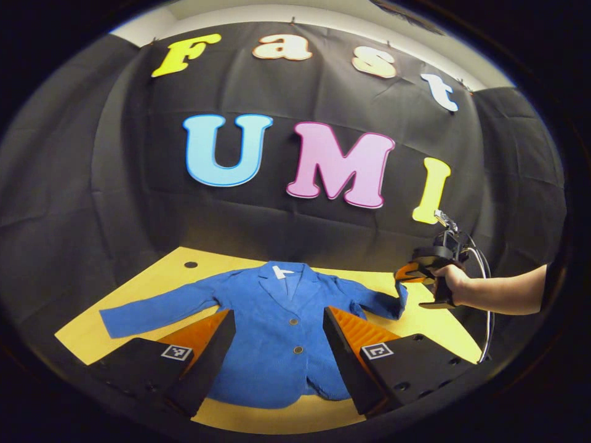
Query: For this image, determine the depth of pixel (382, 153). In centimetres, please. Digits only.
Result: 59.0
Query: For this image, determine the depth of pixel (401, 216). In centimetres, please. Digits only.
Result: 65.2
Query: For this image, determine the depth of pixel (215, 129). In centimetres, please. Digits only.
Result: 57.0
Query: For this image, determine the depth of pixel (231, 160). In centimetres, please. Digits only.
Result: 61.5
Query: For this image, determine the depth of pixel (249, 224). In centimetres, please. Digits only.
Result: 70.5
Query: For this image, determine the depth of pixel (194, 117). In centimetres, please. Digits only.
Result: 55.2
